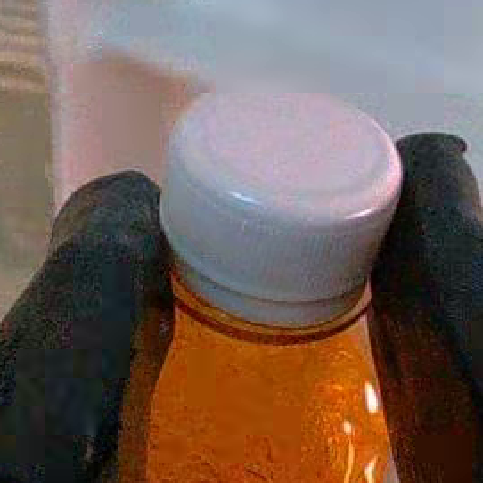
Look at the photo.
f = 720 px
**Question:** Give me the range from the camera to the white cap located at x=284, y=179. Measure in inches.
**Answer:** Around 3.1in

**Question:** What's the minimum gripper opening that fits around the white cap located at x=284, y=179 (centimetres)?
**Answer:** Around 2.6cm

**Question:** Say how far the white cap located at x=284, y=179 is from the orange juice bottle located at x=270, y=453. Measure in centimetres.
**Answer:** Around 4.4cm

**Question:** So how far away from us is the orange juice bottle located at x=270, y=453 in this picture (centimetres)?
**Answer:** Around 10.0cm

